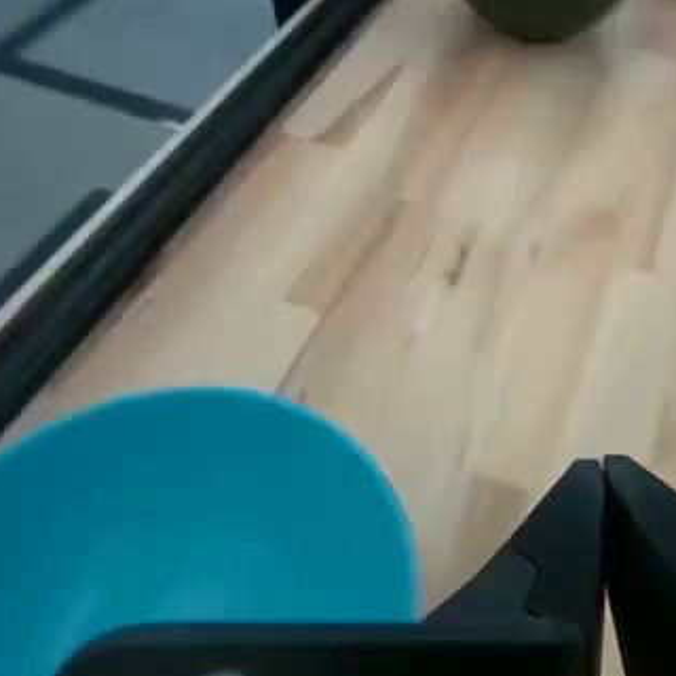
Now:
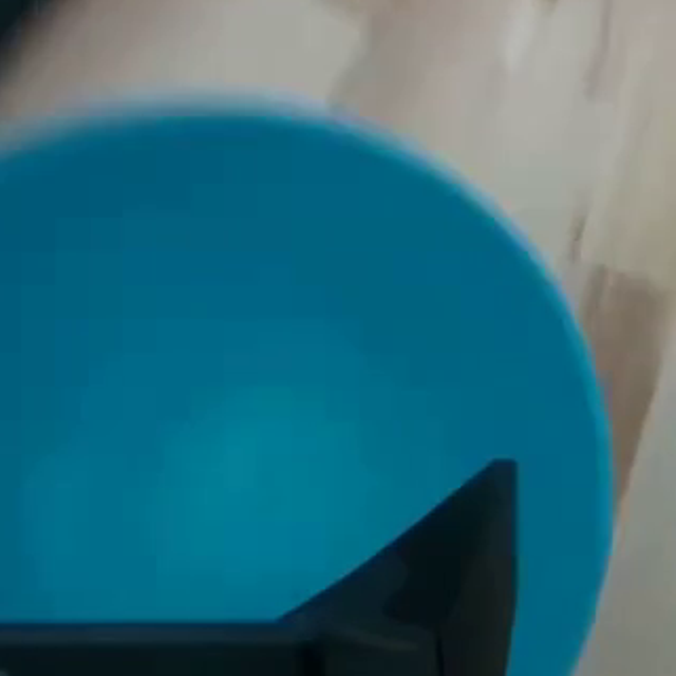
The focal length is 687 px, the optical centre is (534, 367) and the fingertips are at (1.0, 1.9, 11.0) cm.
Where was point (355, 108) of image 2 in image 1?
[300, 381]
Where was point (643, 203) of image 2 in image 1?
[512, 429]
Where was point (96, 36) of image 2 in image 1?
[120, 348]
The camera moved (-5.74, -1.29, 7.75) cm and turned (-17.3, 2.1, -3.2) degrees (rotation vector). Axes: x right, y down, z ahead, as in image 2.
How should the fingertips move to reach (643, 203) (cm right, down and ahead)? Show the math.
Same point in image 1: (512, 429)
Lens distortion: small
Without the rotation = (512, 429) rotated by (17.3, -2.1, 3.2) degrees = (488, 217)
Parallax in x = 488 - 643 = -155 px
Pixels from centre = 488 - 534 = -46 px
Depth = (focal length * move right - pixels from centre * move ahead) / parallax = (687 * (-5.74) - (-46) * 7.75) / (-155) = (-3943.38 - (-356.5)) / (-155) = -3586.88 / (-155) = 23.1 cm
Right of the camera = (x - centre x) * depth / focal length = (643 - 534) * 23.1 / 687 = 3.7 cm
Down from the camera = (y - centre y) * depth / focal length = (203 - 367) * 23.1 / 687 = -5.5 cm
Offset = (right, down, depth) - fingertips = (3.7, -5.5, 23.1) - (1.0, 1.9, 11.0) = (2.7, -7.4, 12.1) cm
Between the fingers? no
